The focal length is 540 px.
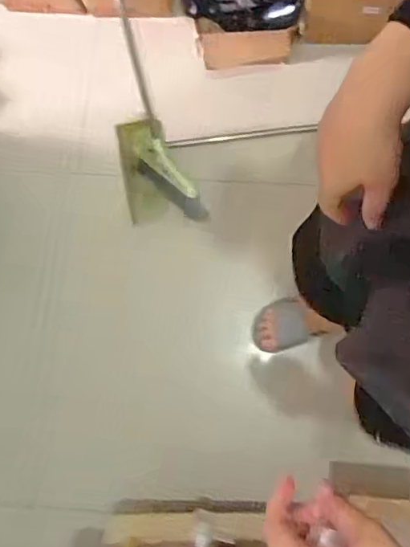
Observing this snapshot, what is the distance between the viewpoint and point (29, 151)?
1.668 meters

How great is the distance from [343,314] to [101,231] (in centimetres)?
79.5

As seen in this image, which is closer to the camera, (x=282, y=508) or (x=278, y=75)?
(x=282, y=508)

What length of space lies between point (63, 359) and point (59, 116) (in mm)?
761

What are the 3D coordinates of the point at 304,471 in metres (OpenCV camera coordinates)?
(0.252, 0.469, 1.426)

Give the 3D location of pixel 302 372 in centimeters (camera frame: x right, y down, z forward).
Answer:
(25.6, 23.9, 143.7)

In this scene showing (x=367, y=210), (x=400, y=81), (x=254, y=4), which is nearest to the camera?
(x=400, y=81)

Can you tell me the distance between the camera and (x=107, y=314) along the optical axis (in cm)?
143.2

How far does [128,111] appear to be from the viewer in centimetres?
176.9

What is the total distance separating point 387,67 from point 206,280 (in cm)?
110.0

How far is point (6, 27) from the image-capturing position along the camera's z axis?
163.4cm

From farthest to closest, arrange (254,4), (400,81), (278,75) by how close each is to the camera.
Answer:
(278,75), (254,4), (400,81)

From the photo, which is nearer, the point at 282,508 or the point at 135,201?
the point at 282,508

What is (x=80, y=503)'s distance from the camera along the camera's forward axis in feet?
4.886

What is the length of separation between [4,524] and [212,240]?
0.955 m

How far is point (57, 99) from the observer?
5.578 feet

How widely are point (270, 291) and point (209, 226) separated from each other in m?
0.233

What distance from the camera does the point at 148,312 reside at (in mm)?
1434

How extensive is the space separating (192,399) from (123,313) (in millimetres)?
277

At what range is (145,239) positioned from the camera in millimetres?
1404

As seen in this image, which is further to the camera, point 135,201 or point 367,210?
point 135,201

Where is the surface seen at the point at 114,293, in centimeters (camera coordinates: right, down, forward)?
(-22.6, 3.8, 142.7)

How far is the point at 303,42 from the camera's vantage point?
1.522 meters
